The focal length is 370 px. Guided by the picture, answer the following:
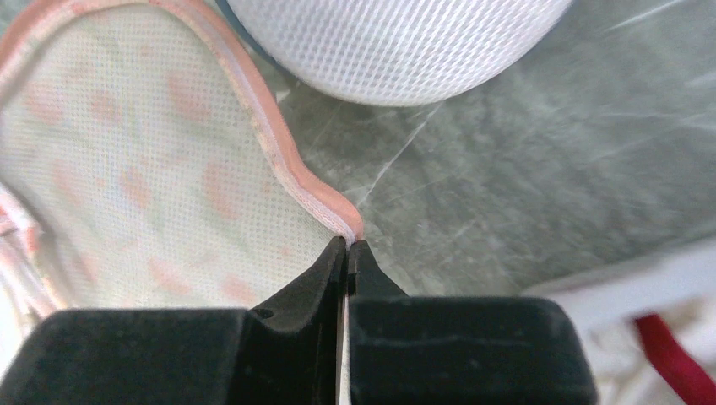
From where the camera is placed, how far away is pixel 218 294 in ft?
0.681

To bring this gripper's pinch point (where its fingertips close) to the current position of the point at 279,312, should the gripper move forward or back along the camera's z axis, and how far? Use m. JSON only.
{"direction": "back", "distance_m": 0.076}

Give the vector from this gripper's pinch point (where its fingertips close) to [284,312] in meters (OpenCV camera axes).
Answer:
(-0.010, 0.004, -0.076)

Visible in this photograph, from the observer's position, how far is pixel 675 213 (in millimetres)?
244

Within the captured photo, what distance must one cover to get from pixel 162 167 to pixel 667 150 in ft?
1.032

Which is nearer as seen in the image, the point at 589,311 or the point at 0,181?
the point at 589,311

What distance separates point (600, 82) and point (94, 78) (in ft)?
0.982

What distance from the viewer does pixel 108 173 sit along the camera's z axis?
0.687ft

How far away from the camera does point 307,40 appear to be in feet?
0.518

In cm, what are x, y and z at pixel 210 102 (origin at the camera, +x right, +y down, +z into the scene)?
(-7.6, -4.9, 18.1)

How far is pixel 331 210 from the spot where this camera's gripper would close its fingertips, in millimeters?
18

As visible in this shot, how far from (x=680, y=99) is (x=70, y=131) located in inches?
14.80

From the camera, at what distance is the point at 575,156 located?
23.7 cm

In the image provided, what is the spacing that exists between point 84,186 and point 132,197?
33 mm

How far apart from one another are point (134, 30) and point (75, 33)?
0.037 m

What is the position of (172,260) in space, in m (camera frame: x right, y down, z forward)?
(-0.112, 0.035, 0.212)

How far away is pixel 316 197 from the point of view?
0.518ft

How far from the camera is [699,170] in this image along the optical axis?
242 mm

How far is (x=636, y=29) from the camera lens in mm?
230

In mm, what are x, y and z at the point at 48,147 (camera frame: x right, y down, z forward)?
(-184, -31, 211)

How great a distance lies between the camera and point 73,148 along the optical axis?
209 millimetres

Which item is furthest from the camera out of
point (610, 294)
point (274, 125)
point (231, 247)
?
point (231, 247)

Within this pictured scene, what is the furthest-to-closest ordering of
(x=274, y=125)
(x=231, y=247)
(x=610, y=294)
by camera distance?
(x=231, y=247), (x=274, y=125), (x=610, y=294)

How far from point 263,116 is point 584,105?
20.1 centimetres

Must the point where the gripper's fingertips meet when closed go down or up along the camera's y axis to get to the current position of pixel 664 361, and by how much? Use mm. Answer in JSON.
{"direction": "down", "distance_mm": 62}

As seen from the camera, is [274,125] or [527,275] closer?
[274,125]
